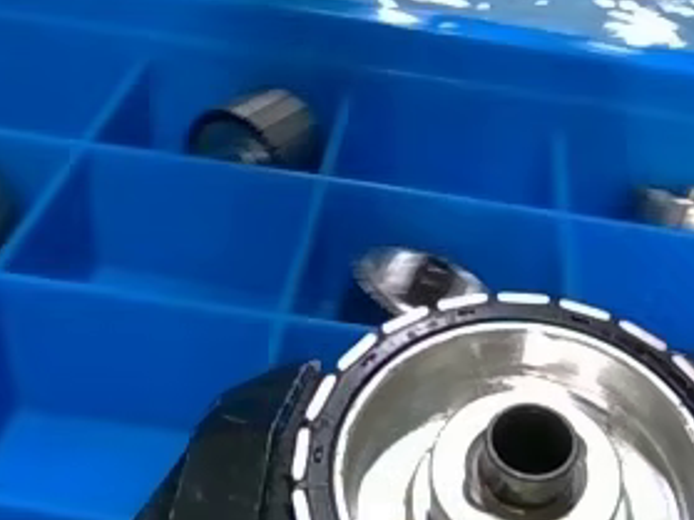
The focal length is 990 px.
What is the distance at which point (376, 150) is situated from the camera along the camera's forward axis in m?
0.26

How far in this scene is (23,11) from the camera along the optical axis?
259 millimetres

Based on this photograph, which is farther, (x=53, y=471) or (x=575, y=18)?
(x=575, y=18)

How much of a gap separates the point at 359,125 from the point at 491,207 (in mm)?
58

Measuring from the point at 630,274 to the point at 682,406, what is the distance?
5.68 inches

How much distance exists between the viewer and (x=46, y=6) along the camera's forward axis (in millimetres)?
257

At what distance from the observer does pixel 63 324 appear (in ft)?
0.59

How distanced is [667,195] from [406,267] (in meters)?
0.08

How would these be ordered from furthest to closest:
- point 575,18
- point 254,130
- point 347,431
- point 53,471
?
point 575,18
point 254,130
point 53,471
point 347,431

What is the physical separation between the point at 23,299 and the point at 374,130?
0.11 metres

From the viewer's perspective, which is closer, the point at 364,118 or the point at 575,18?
the point at 364,118

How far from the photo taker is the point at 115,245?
225 mm

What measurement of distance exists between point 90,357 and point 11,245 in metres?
0.03

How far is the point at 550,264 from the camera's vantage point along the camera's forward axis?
0.714ft

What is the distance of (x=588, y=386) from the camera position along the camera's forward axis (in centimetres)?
8.2

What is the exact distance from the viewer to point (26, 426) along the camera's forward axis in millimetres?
189

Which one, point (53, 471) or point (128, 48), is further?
point (128, 48)

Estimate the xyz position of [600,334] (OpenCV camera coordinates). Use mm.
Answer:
(22, 6, 82)

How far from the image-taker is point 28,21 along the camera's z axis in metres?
0.26

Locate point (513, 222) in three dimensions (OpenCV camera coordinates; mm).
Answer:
(37, -8, 214)

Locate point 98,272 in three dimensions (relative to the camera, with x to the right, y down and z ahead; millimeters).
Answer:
(-57, 3, 225)

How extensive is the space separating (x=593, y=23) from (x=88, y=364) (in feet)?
0.99

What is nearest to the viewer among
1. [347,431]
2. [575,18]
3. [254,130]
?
[347,431]
